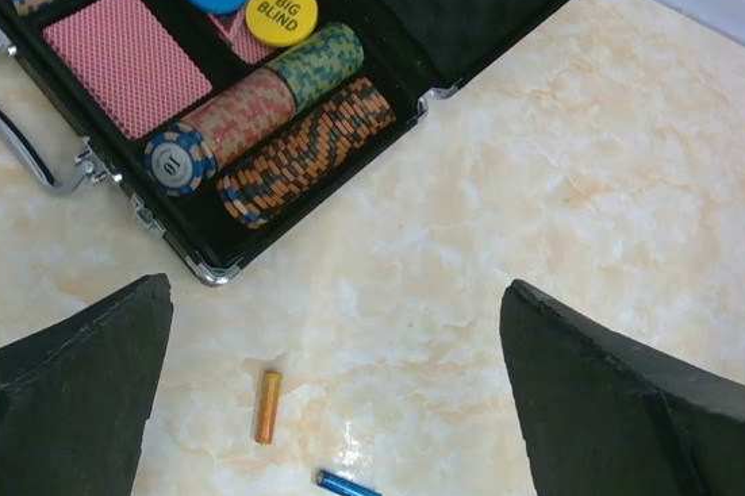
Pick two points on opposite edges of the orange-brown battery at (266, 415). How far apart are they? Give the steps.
Real size: about 4.4 cm
Opposite edges: (262, 444), (273, 371)
Size in the image = sqrt((273 - 262)^2 + (444 - 371)^2) = 74 px
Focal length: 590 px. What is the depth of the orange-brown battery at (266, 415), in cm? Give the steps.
Distance from the camera = focal length * real size / size in the image = 590 * 4.4 / 74 = 35.1 cm
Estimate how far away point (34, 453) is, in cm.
8.4
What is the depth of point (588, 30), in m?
0.567
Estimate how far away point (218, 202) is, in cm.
36.4
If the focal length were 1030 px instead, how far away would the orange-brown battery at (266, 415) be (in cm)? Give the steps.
Distance from the camera = focal length * real size / size in the image = 1030 * 4.4 / 74 = 61.2 cm
